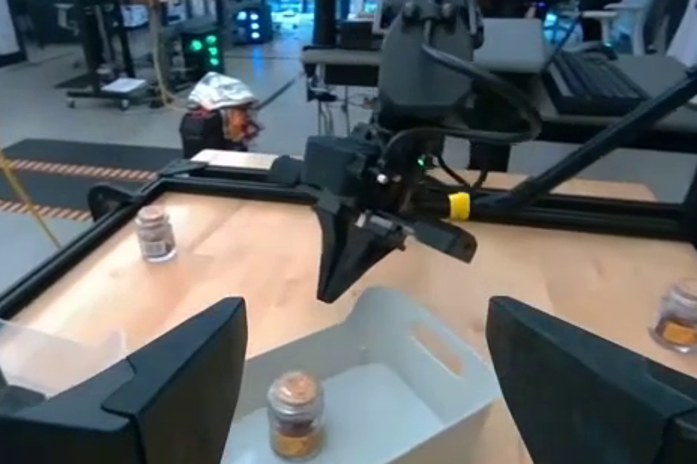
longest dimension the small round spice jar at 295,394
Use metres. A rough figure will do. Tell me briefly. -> I'd guess 0.06 m.
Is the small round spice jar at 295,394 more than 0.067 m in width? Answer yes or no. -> No
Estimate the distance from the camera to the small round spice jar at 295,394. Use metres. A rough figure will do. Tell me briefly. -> About 0.33 m from the camera.
